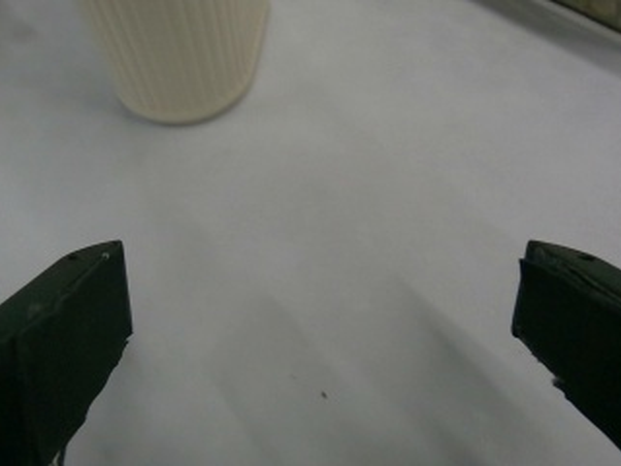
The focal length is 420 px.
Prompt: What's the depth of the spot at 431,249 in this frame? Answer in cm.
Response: ~13.4 cm

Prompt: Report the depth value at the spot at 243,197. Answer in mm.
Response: ~143 mm

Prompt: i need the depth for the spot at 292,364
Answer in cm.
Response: ~11.7 cm

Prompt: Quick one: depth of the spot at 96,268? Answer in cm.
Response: ~7.3 cm

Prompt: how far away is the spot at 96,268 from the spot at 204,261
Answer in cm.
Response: ~5.8 cm

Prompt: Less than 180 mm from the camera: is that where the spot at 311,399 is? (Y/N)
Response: Y

